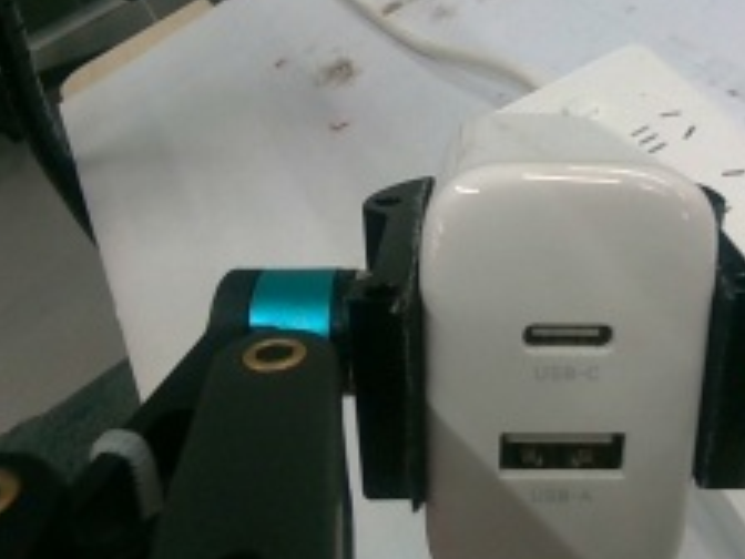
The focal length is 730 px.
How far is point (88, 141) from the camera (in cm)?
47.8
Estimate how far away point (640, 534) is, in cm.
9.5
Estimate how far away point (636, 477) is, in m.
0.09
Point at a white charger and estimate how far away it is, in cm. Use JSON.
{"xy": [570, 234], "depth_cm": 8.5}
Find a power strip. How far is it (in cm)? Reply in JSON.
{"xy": [626, 91], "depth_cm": 30.4}
